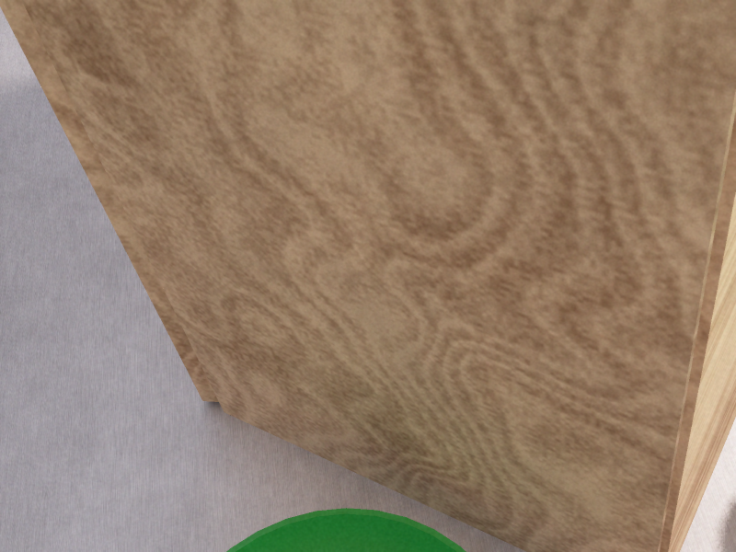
Input: How far into the scene is the spot at pixel (522, 419), counting from the camera? I need it in centimetres.
Output: 41.5 centimetres
Input: Can you tell me which is farther away, the spot at pixel (212, 495) or the spot at pixel (127, 275)?
Output: the spot at pixel (127, 275)
Input: hey which is further back, the spot at pixel (707, 215) or the spot at pixel (667, 400)
Output: the spot at pixel (667, 400)
Input: What's the distance to the spot at pixel (634, 461) from the camera position? I need it in centimetres.
Output: 39.4 centimetres
Input: From the camera's point of view, is the spot at pixel (532, 453) more than 60 centimetres away?
Output: no
Input: Quick check: how far is the spot at pixel (127, 275) from the spot at pixel (212, 495)? I need it in centimetres.
Output: 17.3 centimetres
